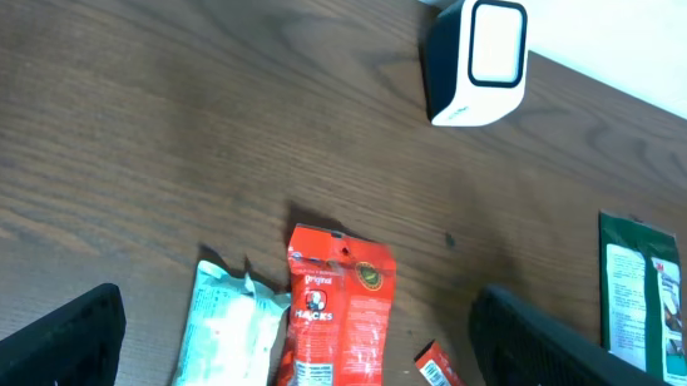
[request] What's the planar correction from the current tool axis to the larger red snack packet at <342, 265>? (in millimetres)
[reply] The gripper should go 43 millimetres right and 163 millimetres down.
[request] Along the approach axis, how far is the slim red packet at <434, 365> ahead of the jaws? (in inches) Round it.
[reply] Roughly 8 inches.
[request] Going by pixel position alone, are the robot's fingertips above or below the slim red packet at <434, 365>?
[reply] In the picture, the robot's fingertips are above the slim red packet at <434, 365>.
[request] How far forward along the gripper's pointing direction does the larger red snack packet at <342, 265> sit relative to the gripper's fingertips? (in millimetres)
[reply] 208 millimetres along the approach axis.
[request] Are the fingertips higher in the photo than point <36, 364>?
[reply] Yes.
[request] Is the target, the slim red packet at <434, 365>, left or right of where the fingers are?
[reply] Right, I think.
